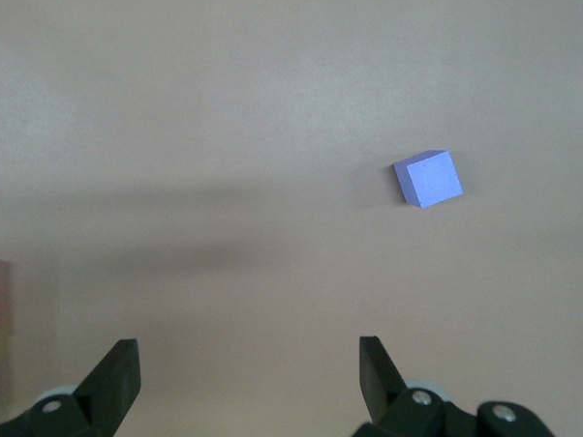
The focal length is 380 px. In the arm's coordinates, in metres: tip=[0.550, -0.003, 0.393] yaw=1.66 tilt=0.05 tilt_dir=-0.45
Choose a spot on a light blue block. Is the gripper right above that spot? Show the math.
Light blue block: pixel (429, 181)
Where the gripper would land: (272, 204)
Gap right in the picture: about 0.210 m
Gap up in the picture: about 0.036 m
Picture right, in the arm's axes = (cos(yaw), sin(yaw)) = (cos(1.66), sin(1.66)) = (-0.089, 0.996)
Picture up, in the arm's axes = (-sin(yaw), cos(yaw)) = (-0.996, -0.089)
Move = gap right * picture right + gap up * picture up = 0.210 * (-0.089, 0.996) + 0.036 * (-0.996, -0.089) = (-0.055, 0.206) m
New position = tip + move = (0.550, -0.003) + (-0.055, 0.206) = (0.495, 0.203) m
Length of the move = sqrt((-0.055)^2 + 0.206^2) = 0.213 m
Lined up (within 0.02 m)? 0.213 >= 0.02, so no
